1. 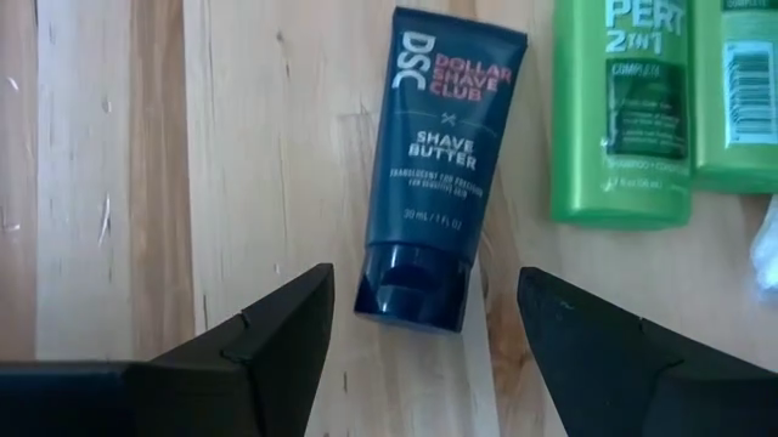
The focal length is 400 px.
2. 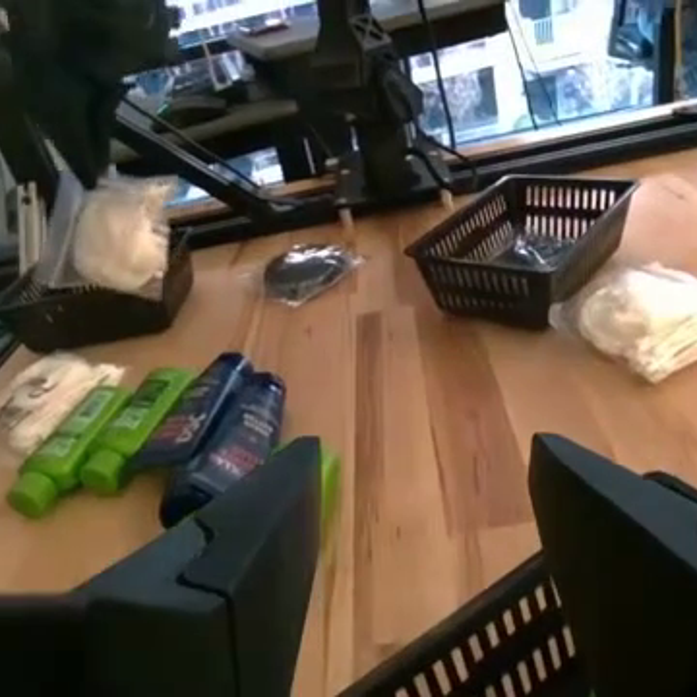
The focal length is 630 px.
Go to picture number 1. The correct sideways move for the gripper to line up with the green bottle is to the right.
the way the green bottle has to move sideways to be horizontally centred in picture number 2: right.
